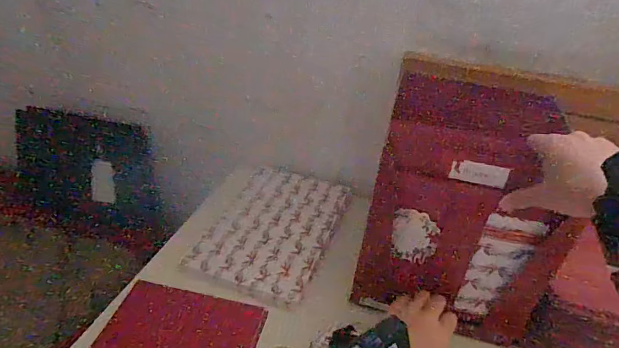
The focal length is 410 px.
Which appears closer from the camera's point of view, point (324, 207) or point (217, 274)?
point (217, 274)

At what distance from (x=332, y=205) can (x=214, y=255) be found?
0.212 m

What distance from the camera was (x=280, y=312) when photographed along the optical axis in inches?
20.58

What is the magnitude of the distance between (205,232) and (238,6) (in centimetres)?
34.9

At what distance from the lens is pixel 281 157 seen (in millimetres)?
749

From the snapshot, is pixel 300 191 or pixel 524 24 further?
pixel 300 191

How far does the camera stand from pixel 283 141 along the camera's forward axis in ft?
2.437

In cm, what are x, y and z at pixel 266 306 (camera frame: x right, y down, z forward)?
(-5.5, 16.8, 52.3)

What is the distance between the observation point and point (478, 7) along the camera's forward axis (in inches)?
22.95

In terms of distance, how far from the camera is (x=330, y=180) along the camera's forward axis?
28.77 inches

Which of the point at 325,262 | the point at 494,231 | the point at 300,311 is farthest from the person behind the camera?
the point at 325,262

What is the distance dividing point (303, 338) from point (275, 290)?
7.1 cm

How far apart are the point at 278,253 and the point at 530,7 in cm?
48.4

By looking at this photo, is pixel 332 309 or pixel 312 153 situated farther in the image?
pixel 312 153

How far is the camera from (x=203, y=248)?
594 mm

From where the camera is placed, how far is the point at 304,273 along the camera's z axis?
22.34 inches

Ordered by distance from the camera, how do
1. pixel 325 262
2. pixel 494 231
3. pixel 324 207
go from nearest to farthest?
pixel 494 231
pixel 325 262
pixel 324 207

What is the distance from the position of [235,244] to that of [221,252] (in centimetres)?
2.5

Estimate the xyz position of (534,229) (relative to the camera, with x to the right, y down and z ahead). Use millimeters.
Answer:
(233, 57, 428)

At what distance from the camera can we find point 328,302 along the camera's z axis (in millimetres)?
545

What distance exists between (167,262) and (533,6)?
604mm

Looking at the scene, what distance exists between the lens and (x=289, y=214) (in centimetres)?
66.3

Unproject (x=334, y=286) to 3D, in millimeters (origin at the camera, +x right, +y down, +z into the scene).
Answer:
(34, 154, 564)
